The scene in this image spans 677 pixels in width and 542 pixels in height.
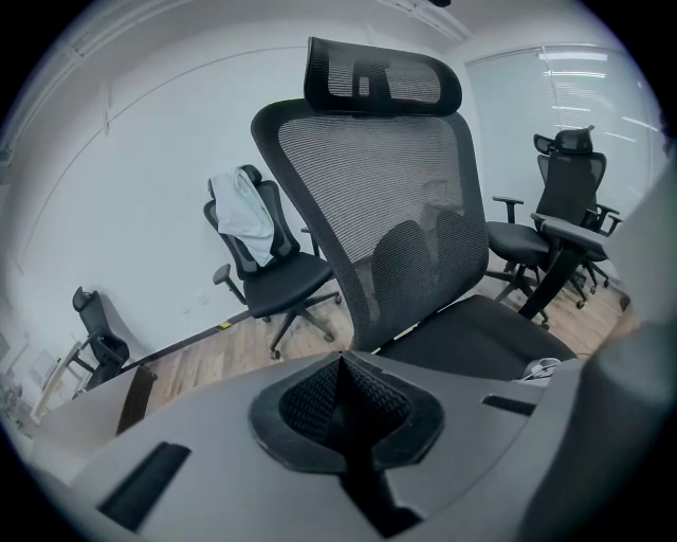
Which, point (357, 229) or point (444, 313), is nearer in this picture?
point (357, 229)

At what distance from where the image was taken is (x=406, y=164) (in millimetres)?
264

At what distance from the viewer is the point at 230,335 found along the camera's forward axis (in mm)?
1198

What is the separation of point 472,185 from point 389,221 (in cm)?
29.3

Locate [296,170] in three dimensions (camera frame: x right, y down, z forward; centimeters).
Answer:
(-6.3, -15.8, 21.7)

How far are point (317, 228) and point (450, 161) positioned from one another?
1.187 ft

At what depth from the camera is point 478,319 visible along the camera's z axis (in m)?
0.370

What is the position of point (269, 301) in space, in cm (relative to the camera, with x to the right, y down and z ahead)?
(-33.6, 13.6, 73.9)

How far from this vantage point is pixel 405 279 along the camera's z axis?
1.001 feet

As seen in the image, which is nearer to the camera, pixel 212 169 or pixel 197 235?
pixel 212 169

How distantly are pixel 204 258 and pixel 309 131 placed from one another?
1.271 m

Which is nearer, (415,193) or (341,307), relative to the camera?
(415,193)

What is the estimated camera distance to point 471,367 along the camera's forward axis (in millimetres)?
276

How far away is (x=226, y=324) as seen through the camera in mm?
1270

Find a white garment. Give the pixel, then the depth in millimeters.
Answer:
(245, 217), 879 millimeters

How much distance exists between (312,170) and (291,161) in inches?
1.43

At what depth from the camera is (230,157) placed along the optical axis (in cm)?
82.5

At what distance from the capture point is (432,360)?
33.0 cm
